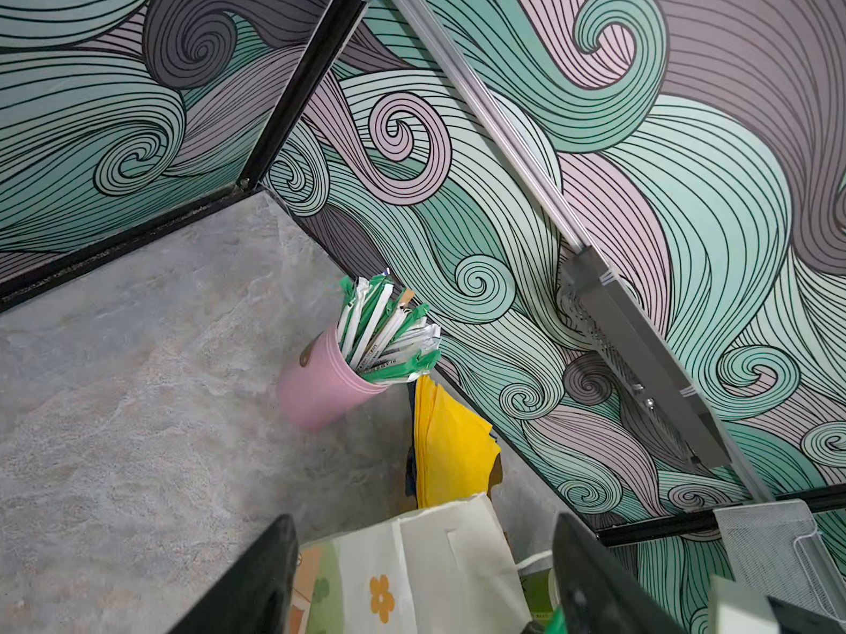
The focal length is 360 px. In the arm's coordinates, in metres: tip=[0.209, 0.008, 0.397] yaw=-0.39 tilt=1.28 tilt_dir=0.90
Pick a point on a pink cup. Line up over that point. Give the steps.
Pink cup: at (320, 389)
Spot straight below the gripper: (120, 619)
Gap right in the picture: about 0.103 m
Gap up in the picture: about 0.214 m
Picture right, in the arm's axes = (cos(yaw), sin(yaw)) = (cos(-0.39), sin(-0.39)) = (0.925, -0.380)
Picture up, in the arm's axes = (-sin(yaw), cos(yaw)) = (0.380, 0.925)
Move = gap right * picture right + gap up * picture up = 0.103 * (0.925, -0.380) + 0.214 * (0.380, 0.925) = (0.177, 0.159) m
Goal = tip + move = (0.209, 0.008) + (0.177, 0.159) = (0.386, 0.167) m
Distance to move = sqrt(0.177^2 + 0.159^2) = 0.238 m
Lined up before moving (within 0.02 m)? 0.238 >= 0.02, so no
